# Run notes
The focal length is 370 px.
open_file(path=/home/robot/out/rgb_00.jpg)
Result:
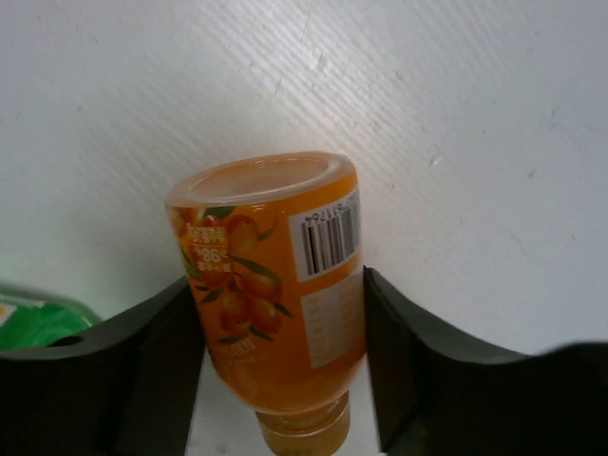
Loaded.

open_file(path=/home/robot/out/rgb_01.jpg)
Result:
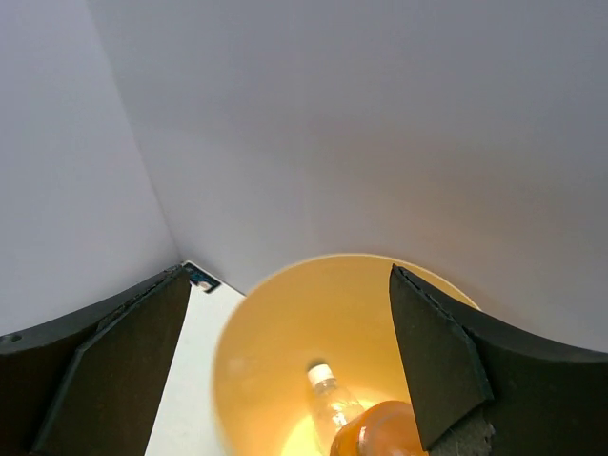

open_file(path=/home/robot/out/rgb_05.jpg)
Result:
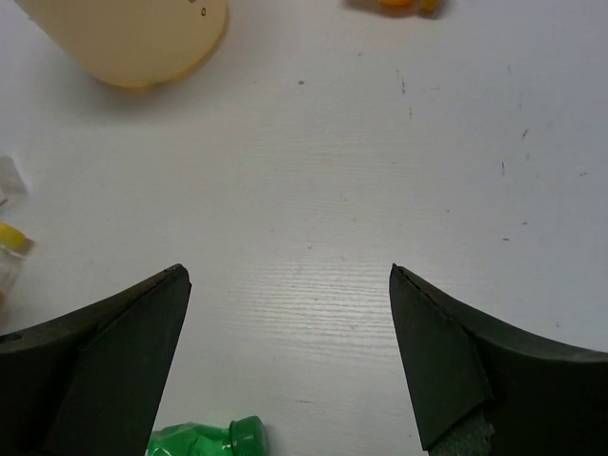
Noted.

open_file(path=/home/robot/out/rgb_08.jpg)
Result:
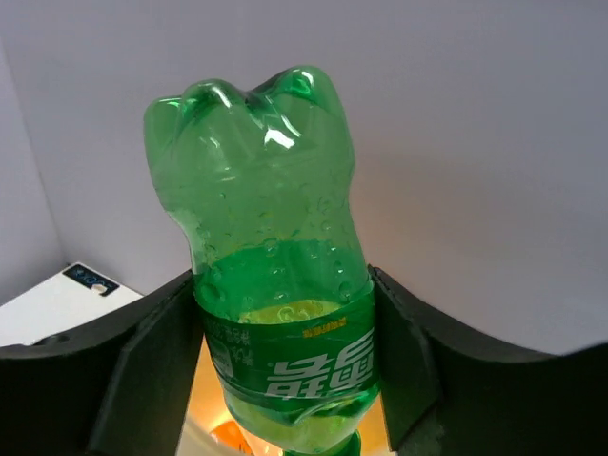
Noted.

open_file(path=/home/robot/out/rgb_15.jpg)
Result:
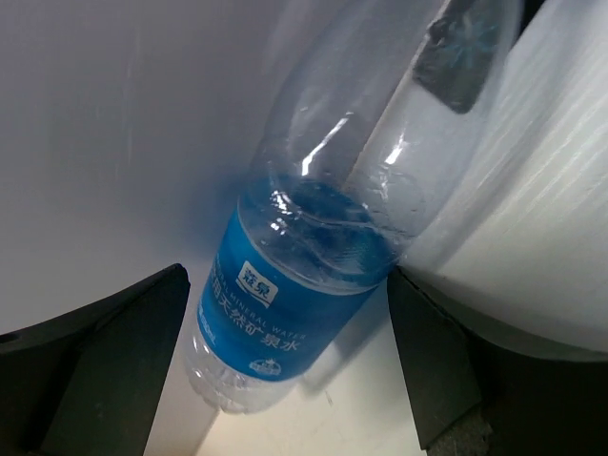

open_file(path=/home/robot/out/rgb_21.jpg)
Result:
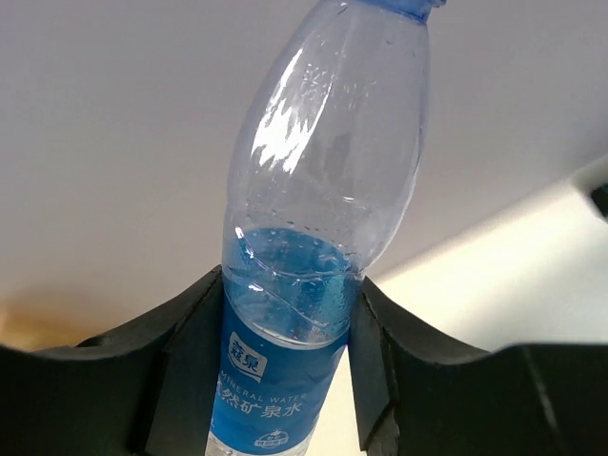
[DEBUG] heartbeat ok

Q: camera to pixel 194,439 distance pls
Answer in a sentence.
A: It's roughly 96 millimetres from the lens.
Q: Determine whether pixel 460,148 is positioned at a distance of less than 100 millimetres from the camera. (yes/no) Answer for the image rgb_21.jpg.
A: no
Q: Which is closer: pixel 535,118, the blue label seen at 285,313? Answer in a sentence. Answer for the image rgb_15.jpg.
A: Pixel 535,118 is closer.
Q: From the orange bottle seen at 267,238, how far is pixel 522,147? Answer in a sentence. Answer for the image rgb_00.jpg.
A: My estimate is 136 millimetres.
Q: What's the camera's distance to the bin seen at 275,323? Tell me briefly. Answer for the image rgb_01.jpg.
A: Looks like 383 millimetres.
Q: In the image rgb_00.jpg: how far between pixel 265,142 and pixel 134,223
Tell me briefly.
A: Around 67 millimetres.
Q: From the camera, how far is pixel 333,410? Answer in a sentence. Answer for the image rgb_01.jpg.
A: I'd say 415 millimetres.
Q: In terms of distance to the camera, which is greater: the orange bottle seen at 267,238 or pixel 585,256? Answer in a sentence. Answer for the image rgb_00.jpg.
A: It would be pixel 585,256.
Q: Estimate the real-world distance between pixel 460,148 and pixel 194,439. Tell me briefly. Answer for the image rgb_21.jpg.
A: Approximately 199 millimetres.
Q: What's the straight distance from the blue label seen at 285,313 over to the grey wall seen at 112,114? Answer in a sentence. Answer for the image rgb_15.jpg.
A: The distance is about 88 millimetres.
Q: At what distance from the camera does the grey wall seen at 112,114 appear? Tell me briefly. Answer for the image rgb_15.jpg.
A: Approximately 120 millimetres.
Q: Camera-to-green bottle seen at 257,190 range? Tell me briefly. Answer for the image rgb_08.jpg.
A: Close to 105 millimetres.
